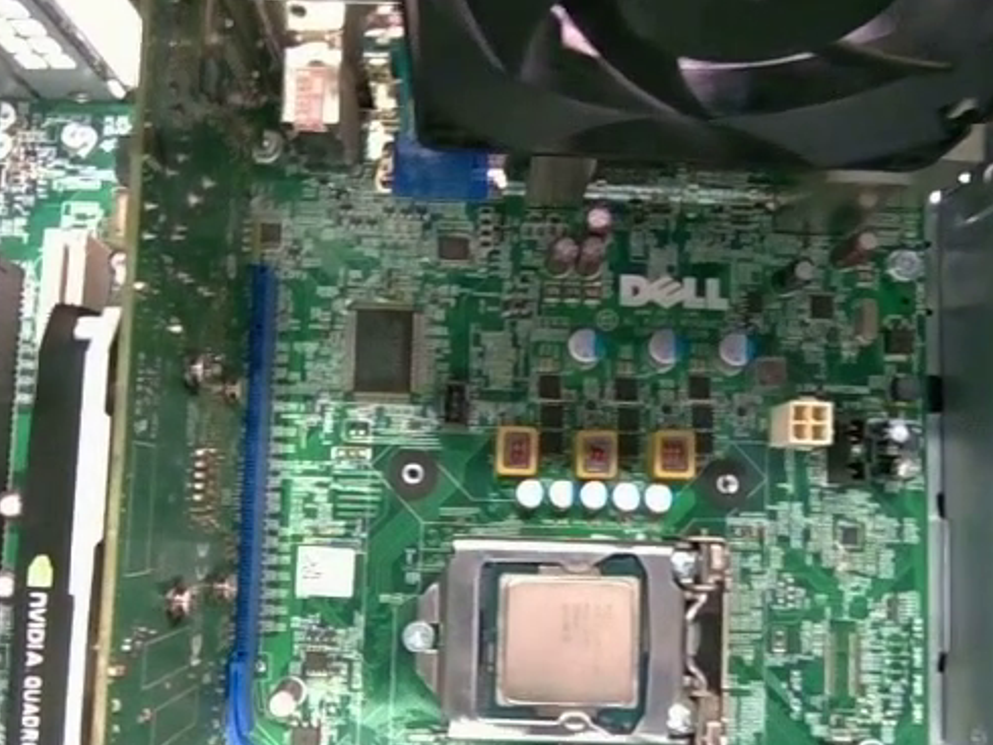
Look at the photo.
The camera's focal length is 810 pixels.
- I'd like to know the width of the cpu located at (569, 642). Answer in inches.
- 1.3 in
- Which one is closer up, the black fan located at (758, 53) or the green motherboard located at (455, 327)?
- the black fan
